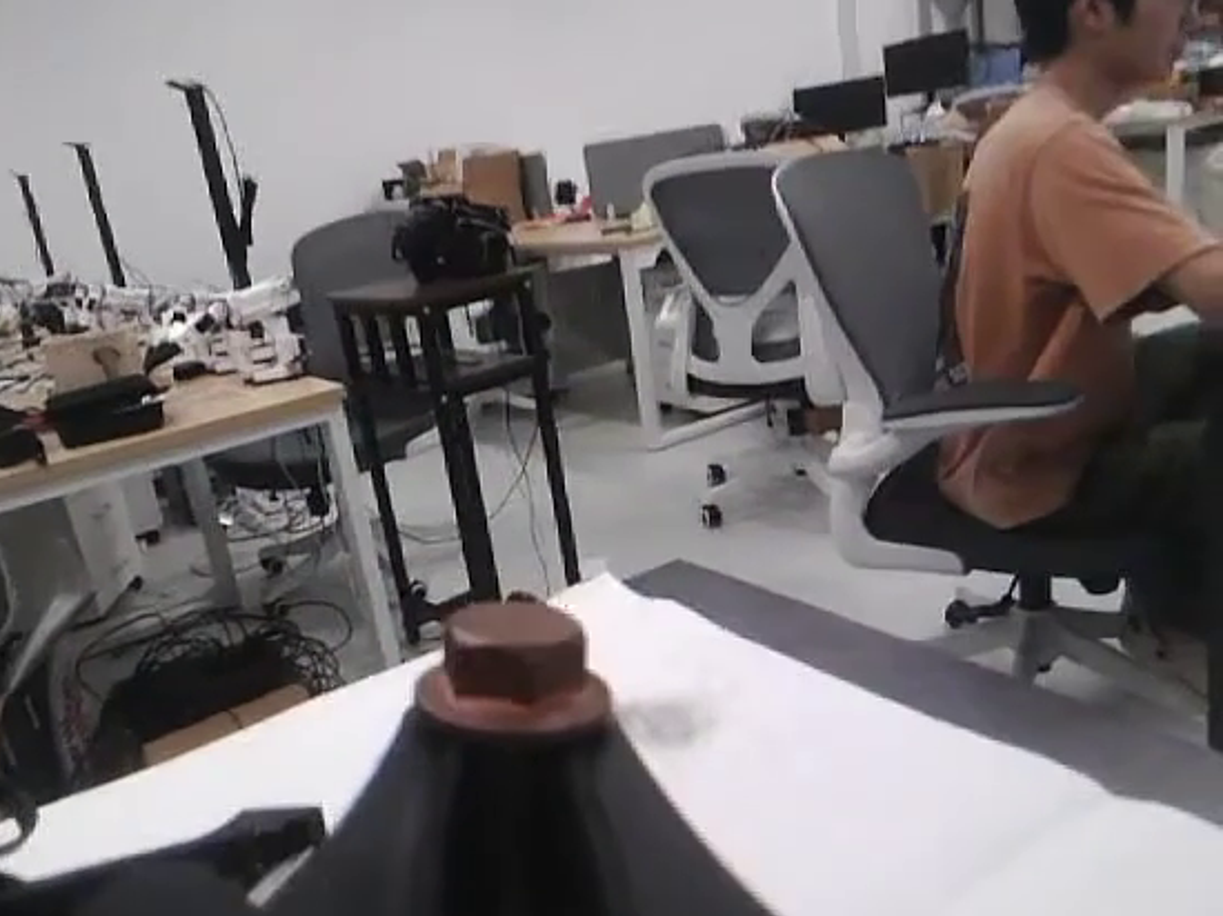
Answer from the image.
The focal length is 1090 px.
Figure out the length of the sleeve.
0.22 m
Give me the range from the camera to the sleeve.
1.37 m
